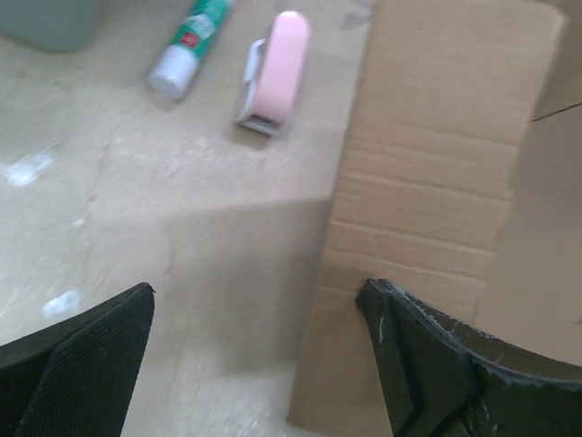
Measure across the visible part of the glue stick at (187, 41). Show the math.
Actual span ≈ 1.9 cm
Edges: (175, 35), (206, 52)
Span in the image = √((206 − 175)² + (52 − 35)²) = 35 px
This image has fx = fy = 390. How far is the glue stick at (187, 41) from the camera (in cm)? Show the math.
Distance from the camera = focal length × actual span / span in the image = 390 × 1.9 / 35 = 21.2 cm
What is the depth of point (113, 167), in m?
0.205
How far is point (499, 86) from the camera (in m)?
0.132
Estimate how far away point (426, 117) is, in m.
0.135
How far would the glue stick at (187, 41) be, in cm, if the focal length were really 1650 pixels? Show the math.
Distance from the camera = focal length × actual span / span in the image = 1650 × 1.9 / 35 = 89.6 cm
